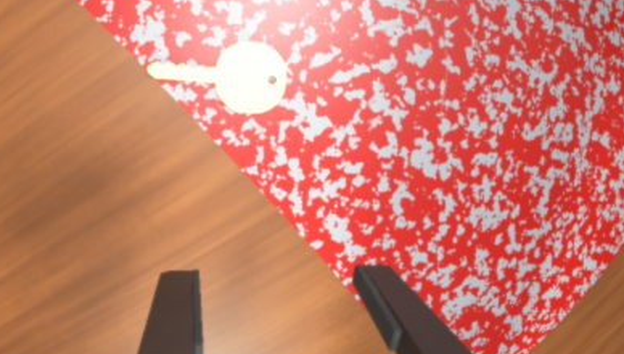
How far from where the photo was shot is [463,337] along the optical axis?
0.230 metres

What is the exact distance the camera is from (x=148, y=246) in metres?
0.178

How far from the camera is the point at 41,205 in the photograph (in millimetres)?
163

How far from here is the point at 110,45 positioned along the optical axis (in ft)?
0.517

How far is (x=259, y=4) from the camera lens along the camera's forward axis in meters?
0.169

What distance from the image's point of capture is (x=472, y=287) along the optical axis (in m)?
0.223

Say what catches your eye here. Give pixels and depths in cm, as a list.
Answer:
- key (237, 76): 16.9 cm

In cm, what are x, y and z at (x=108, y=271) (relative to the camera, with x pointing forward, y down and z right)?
(17.6, 4.0, -8.3)

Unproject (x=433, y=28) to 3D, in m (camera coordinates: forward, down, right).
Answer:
(0.189, -0.062, 0.055)

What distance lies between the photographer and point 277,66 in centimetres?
17.2

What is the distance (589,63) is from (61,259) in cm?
27.5

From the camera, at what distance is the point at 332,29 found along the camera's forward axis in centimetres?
17.8
